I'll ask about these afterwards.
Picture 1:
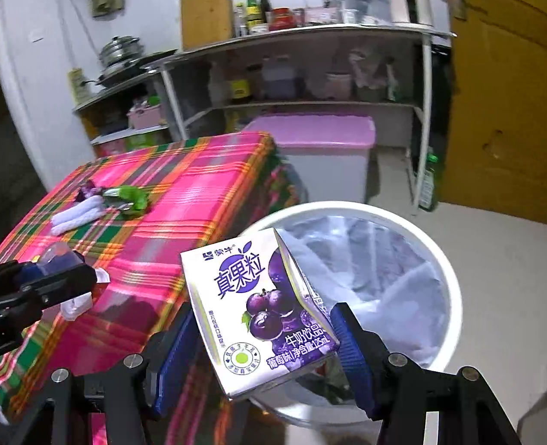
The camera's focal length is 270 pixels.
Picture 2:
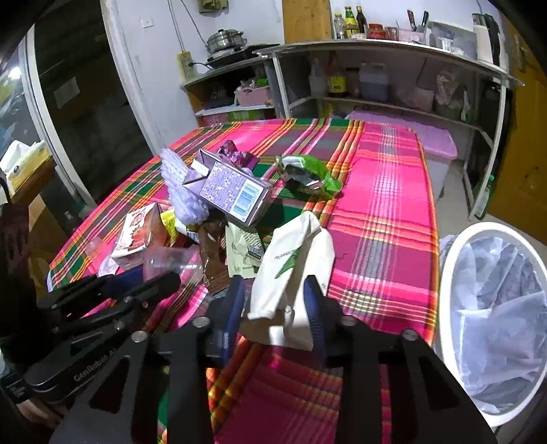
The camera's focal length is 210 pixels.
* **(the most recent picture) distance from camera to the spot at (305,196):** 0.222 m
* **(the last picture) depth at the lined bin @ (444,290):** 0.133 m
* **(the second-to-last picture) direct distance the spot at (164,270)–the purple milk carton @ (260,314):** 0.166 m
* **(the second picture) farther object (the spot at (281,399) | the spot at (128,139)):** The spot at (128,139)
